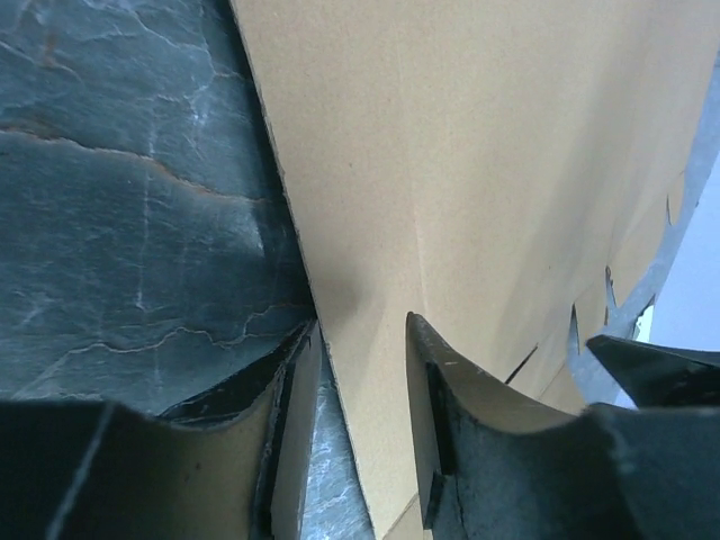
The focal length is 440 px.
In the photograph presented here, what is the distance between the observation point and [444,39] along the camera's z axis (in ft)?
0.509

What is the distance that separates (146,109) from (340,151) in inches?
2.22

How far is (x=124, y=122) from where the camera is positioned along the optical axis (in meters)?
0.093

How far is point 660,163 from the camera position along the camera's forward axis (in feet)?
1.428

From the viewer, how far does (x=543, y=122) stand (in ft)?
0.743

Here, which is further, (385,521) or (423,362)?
(385,521)

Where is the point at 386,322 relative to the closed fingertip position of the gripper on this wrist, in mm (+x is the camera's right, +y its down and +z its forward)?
(10, 1, 30)

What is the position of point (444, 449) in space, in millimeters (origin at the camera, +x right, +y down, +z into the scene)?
(14, 33, 81)

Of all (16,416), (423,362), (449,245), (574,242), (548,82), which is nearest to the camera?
(16,416)

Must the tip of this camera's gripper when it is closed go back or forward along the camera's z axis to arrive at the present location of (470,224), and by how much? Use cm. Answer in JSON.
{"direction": "forward", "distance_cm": 5.5}

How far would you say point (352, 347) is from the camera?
168 mm

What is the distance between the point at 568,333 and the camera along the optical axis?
0.380 meters

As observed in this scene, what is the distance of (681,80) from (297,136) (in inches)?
17.03

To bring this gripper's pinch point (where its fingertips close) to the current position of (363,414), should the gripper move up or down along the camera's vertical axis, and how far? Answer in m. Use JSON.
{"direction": "down", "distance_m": 0.041}

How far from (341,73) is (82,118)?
0.227ft

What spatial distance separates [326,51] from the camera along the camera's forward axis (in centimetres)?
12.2

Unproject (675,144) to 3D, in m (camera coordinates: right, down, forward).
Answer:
(0.322, -0.132, 0.455)

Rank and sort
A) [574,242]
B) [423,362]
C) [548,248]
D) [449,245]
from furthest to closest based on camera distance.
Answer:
[574,242], [548,248], [449,245], [423,362]

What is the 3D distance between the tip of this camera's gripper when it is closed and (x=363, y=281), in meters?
0.020

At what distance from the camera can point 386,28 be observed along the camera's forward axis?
0.442ft

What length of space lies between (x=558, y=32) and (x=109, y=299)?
0.223 meters

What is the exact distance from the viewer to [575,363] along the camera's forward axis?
430 mm

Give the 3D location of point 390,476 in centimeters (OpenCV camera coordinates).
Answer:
(1.2, 10.4, 22.2)

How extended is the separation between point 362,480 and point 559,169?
20.3 centimetres

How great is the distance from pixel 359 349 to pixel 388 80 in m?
0.097

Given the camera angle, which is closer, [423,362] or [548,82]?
[423,362]

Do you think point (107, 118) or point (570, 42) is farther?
point (570, 42)
